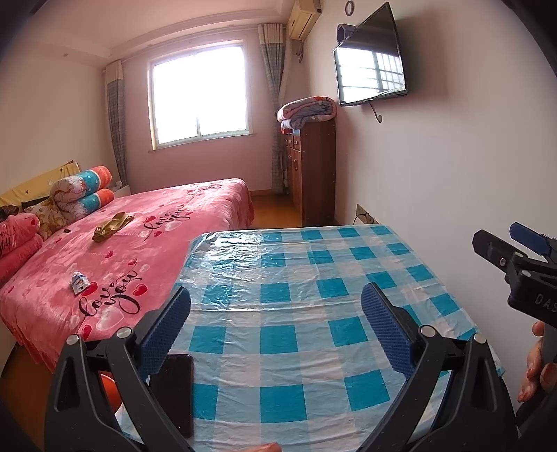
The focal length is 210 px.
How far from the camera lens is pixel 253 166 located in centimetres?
278.0

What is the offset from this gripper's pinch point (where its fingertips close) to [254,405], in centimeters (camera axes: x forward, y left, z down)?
(6.9, 2.6, 19.2)

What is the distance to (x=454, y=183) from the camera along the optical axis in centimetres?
51.8

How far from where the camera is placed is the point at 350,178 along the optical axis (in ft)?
4.86

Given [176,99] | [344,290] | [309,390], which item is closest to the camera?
[309,390]

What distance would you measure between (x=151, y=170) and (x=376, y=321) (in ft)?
10.65

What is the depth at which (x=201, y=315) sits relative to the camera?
347 millimetres

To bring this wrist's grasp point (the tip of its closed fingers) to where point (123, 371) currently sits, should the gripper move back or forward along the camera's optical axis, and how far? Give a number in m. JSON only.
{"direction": "back", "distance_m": 0.088}

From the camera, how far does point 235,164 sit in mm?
2748

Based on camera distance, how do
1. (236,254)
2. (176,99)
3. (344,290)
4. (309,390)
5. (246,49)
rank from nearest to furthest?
1. (309,390)
2. (344,290)
3. (236,254)
4. (246,49)
5. (176,99)

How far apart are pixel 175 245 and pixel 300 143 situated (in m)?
1.29

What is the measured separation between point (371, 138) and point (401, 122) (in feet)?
1.02

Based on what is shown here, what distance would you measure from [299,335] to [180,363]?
0.19 m

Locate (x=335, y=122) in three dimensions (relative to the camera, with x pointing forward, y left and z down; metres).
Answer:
(1.577, -0.497, -0.874)

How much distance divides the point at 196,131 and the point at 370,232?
2.78 metres

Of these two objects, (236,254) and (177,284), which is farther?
(236,254)

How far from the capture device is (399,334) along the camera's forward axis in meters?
0.07

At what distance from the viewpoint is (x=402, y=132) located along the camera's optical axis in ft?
2.51

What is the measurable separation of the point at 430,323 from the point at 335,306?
190mm

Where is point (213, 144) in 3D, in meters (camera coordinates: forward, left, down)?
(2.620, 0.820, -1.110)

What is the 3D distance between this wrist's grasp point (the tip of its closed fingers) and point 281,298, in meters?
0.28

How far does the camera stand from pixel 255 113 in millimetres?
2497

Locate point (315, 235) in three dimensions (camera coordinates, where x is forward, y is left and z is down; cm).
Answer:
(60.4, -11.4, 2.5)

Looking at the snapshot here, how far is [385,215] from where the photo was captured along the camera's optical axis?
3.427ft

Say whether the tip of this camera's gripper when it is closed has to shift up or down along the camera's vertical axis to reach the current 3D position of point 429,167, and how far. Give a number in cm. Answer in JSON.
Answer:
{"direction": "up", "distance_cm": 26.6}

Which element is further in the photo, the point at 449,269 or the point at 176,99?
the point at 176,99

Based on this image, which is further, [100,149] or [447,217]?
[100,149]
